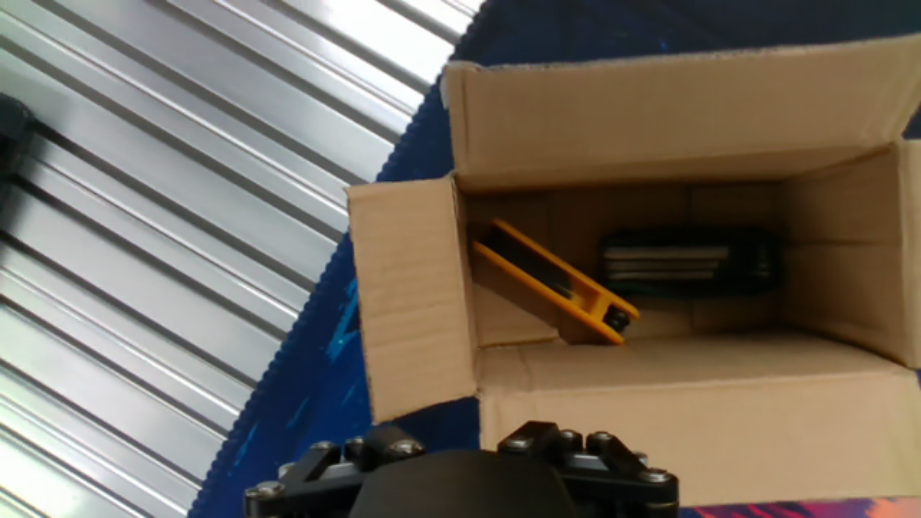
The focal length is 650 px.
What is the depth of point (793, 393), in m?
0.297
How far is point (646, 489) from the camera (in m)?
0.139
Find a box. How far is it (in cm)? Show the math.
Location: (756, 387)
Edges: (632, 59), (649, 455)
Apparent span = √((649 − 632)² + (455 − 59)²) = 396 px
Actual span ≈ 17.0 cm
Depth = focal length × actual span ÷ apparent span = 650 × 17.0 ÷ 396 = 27.9 cm
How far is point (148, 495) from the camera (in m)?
0.457
